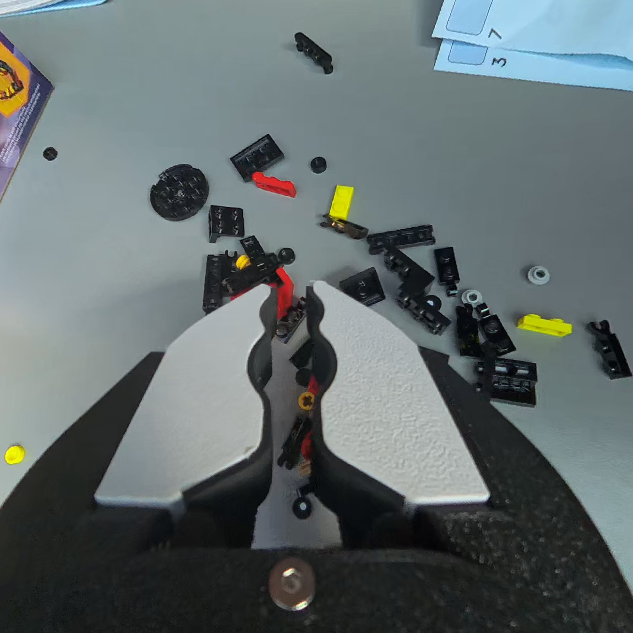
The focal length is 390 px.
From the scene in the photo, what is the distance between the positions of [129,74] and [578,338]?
0.279 meters

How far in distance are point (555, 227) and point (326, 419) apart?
14.8cm

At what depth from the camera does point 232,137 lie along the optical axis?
0.684 ft

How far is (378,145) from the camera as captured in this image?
0.194 m

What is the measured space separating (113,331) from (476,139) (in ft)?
0.650

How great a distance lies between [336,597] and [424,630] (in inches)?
0.42

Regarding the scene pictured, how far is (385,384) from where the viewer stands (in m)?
0.086

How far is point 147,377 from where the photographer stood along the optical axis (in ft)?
0.276

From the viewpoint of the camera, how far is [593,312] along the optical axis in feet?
0.524

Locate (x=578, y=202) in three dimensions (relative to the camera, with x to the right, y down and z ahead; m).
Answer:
(0.110, -0.048, 0.172)

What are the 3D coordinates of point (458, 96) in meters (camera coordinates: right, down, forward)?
(0.069, -0.107, 0.194)

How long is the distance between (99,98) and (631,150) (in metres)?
0.281

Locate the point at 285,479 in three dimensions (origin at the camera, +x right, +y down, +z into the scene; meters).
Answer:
(-0.014, 0.067, 0.159)

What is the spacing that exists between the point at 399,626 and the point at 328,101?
21.8 centimetres

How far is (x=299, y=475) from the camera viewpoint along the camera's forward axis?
0.158 m

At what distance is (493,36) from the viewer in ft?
0.633

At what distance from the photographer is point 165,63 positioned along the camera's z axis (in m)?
0.231

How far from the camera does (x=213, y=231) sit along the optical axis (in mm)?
185
